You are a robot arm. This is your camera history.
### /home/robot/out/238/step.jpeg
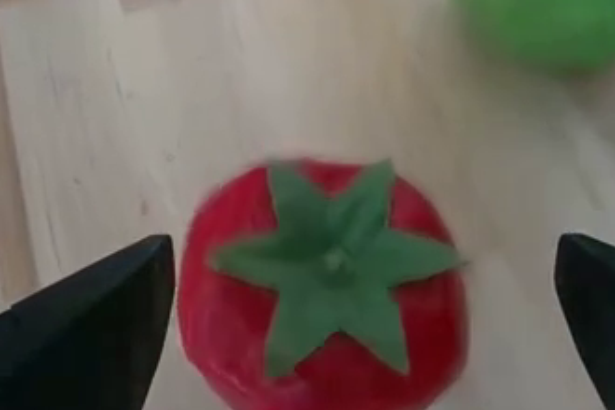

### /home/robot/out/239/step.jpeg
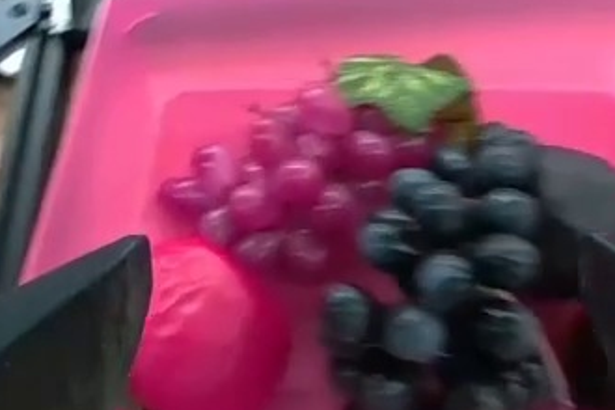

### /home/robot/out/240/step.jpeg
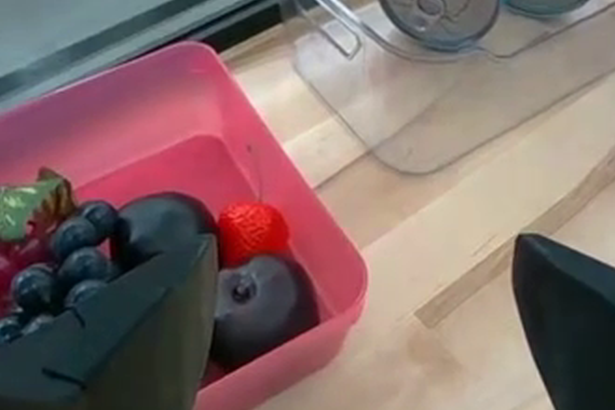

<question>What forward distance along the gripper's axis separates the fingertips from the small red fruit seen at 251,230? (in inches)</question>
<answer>6.5 in in the pointing direction.</answer>
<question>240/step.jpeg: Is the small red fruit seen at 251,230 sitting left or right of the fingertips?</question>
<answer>Pretty sure it's left.</answer>
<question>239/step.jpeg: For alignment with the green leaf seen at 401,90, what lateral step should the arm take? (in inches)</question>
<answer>About 0.9 in right.</answer>
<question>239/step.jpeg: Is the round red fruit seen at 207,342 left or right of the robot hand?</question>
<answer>Going by the photo, left.</answer>
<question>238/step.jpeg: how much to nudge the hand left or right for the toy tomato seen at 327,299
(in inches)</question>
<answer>0.3 in left.</answer>
